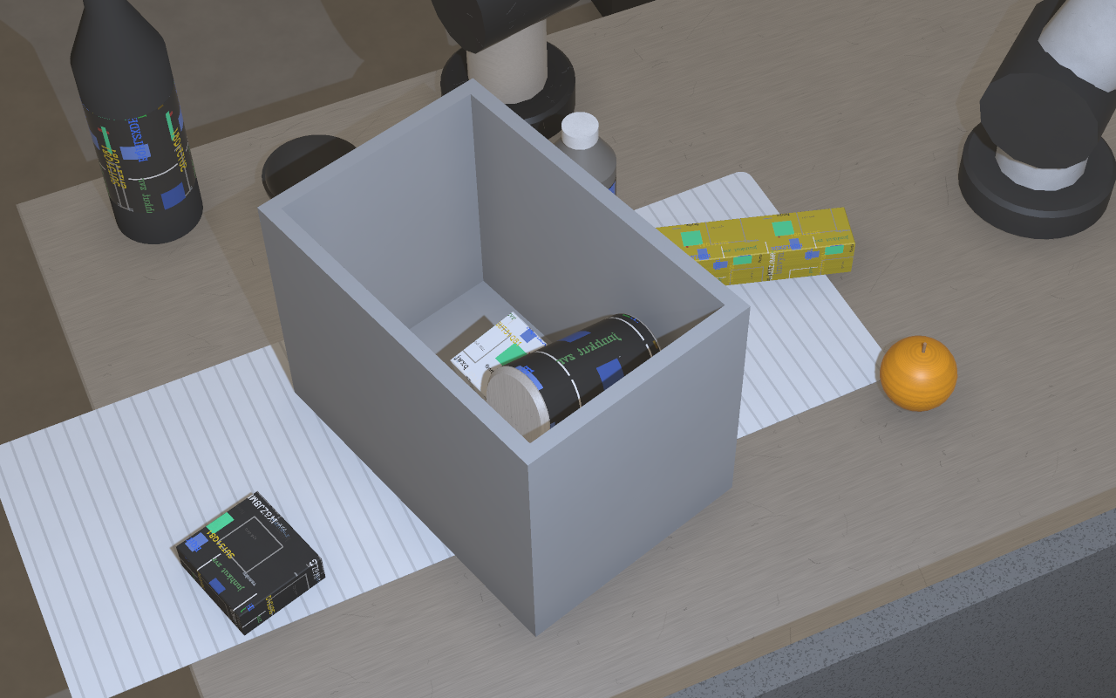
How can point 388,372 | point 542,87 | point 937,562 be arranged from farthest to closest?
point 542,87 → point 937,562 → point 388,372

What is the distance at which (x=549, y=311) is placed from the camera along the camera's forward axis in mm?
1542

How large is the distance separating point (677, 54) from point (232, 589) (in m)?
0.688

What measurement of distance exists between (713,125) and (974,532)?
471 mm

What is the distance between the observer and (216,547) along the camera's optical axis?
4.665 ft

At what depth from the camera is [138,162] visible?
5.146 feet

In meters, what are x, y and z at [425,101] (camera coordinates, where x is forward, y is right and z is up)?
(1.751, -0.122, 0.226)

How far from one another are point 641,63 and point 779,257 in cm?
28.8

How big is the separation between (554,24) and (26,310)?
2.946 ft

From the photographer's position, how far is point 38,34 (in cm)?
290.5

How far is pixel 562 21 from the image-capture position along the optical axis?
2907 mm

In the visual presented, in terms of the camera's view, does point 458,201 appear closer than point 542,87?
Yes

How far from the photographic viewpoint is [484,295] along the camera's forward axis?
1.602 metres

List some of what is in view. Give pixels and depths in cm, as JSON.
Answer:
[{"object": "box", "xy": [769, 245], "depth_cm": 158.7}]

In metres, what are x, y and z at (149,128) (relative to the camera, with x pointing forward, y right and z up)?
(1.545, -0.330, 0.178)

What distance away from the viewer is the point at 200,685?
4.538 feet

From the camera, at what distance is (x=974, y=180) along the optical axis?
1636mm

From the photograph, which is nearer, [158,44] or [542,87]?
[158,44]
